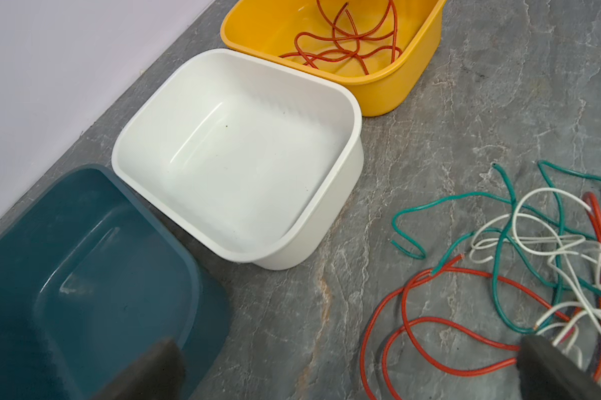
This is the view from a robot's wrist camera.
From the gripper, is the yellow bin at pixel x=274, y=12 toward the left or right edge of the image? Left
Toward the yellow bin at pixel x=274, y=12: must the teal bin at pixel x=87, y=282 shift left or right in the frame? Right
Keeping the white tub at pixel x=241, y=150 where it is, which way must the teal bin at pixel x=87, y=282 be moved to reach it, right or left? Right
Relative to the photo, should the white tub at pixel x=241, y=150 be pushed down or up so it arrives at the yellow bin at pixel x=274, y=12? Up
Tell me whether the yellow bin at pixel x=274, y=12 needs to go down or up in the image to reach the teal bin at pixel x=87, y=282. Down
